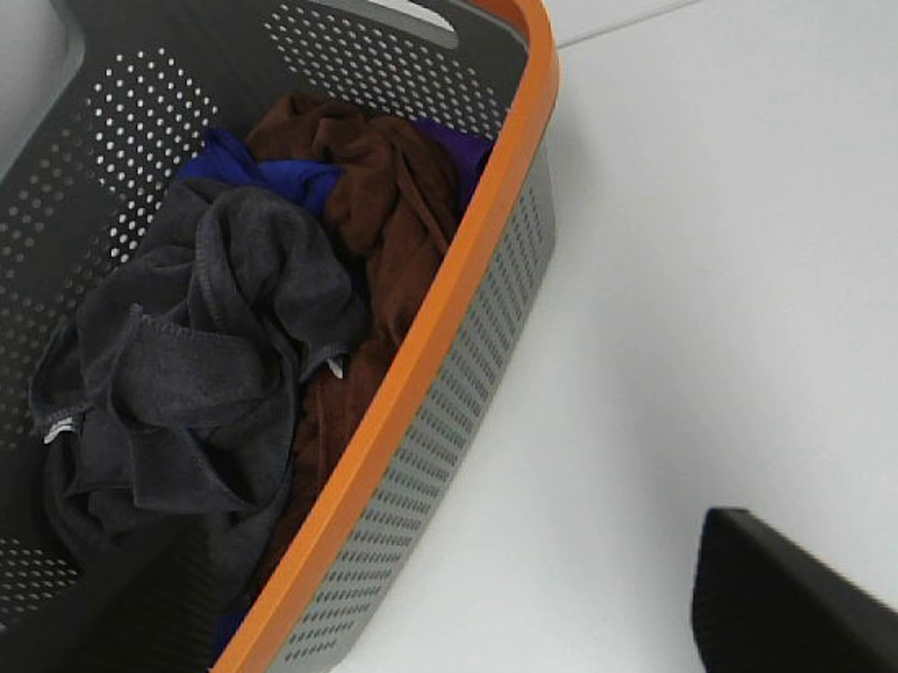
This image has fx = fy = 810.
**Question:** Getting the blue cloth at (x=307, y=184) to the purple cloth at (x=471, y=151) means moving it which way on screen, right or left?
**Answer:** right

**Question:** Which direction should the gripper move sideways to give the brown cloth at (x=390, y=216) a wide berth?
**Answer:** right

